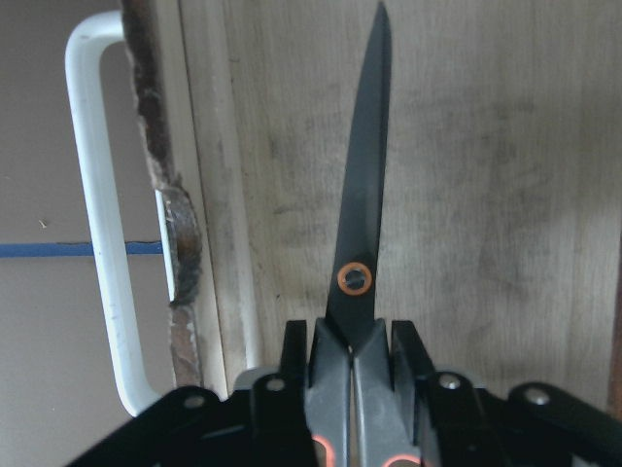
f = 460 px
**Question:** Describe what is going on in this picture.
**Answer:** A black gripper is at the handle end of a pair of dark scissors with orange accents, above the pale floor of a drawer. On the left are the drawer's worn front edge and a white handle, with a grey surface crossed by a blue line beyond them.

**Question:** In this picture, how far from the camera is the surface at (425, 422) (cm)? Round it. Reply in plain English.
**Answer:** The image puts the surface at (425, 422) at a depth of 10 centimetres.

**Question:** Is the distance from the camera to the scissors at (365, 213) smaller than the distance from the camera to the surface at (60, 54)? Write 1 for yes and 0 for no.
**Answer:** 1

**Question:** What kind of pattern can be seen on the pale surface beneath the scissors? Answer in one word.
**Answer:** Woodgrain

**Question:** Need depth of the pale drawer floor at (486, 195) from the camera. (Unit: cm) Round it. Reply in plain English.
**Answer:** By my estimate, the pale drawer floor at (486, 195) is 21 centimetres from the camera.

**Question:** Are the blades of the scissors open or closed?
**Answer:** The blades are closed.

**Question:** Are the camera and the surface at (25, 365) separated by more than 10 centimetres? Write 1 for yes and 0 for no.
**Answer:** 1

